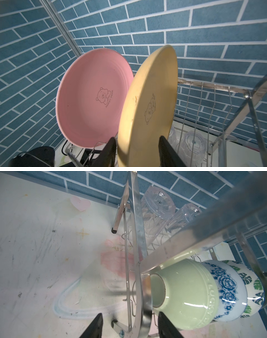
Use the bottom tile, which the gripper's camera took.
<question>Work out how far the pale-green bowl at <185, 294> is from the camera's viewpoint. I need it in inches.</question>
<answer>4.8 inches</answer>
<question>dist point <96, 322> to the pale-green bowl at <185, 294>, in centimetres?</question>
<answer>11.0 centimetres</answer>
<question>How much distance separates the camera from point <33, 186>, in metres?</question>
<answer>0.237 metres</answer>
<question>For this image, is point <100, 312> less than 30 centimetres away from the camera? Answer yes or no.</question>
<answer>yes</answer>
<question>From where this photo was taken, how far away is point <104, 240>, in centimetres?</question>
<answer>26.1 centimetres</answer>
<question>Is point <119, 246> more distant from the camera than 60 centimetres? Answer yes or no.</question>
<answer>no</answer>
